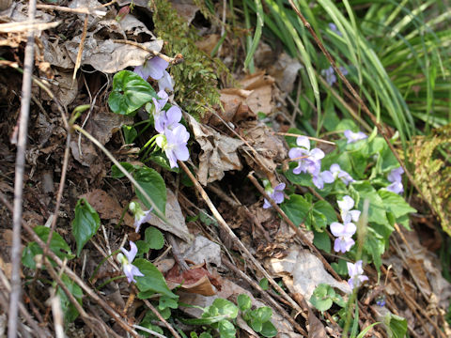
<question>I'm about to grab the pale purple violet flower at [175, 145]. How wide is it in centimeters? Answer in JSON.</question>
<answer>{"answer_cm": 2.0}</answer>
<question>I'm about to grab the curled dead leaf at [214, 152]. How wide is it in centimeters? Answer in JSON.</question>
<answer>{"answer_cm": 2.5}</answer>
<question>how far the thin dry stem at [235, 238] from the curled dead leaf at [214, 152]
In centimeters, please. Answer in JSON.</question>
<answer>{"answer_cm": 4.9}</answer>
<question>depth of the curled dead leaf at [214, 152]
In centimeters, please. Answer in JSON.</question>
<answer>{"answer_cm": 38.9}</answer>
